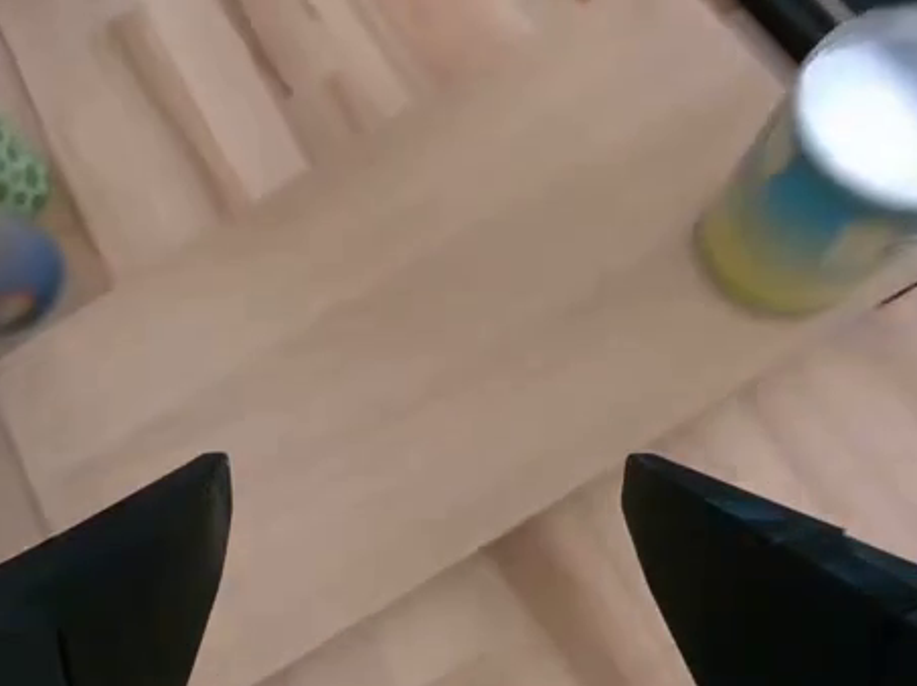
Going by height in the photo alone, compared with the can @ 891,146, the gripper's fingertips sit lower.
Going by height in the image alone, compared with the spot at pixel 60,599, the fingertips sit higher.
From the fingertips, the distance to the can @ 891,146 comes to 0.185 m.
